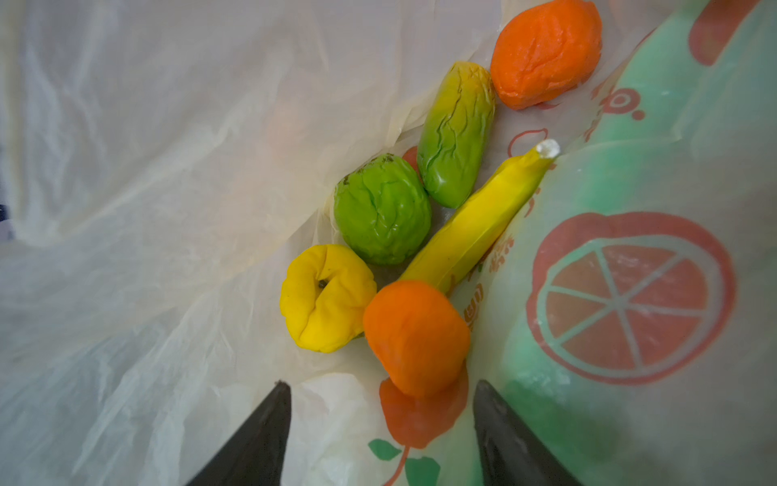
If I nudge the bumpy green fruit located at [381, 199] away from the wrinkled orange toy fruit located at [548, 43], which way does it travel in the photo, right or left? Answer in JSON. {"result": "left"}
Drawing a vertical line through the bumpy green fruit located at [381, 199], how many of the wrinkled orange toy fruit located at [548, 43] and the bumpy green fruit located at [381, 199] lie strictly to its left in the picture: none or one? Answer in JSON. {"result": "none"}
